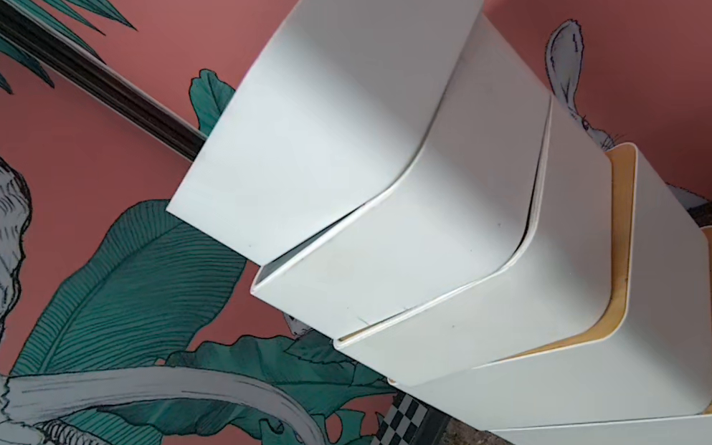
The distance from the camera to point (181, 238) is 88 cm.
Along the camera's viewing axis, point (251, 85) is 18 cm out.
Along the camera's viewing axis, point (237, 393) is 84 cm out.
Between point (86, 334) and point (376, 115), the one that comes first in depth is point (376, 115).
Point (404, 366) lies at roughly 31 cm from the camera.
The photo places point (532, 7) at a depth of 47 cm.
